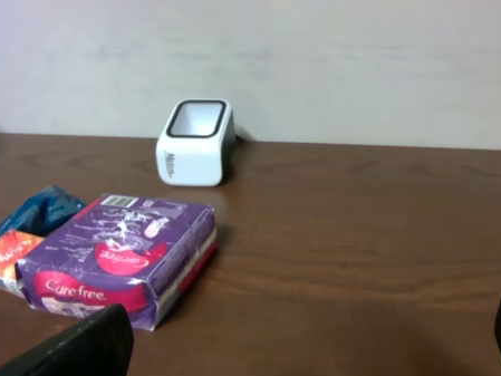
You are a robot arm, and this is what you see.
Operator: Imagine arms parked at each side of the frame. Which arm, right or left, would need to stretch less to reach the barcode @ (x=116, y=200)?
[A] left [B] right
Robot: [A]
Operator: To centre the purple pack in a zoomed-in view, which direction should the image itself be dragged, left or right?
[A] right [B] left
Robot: [A]
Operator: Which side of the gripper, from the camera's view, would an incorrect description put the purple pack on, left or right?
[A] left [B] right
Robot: [B]
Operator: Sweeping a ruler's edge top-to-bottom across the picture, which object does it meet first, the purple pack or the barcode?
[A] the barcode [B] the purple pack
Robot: [A]
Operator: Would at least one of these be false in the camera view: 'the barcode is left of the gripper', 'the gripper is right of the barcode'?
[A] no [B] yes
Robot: [A]
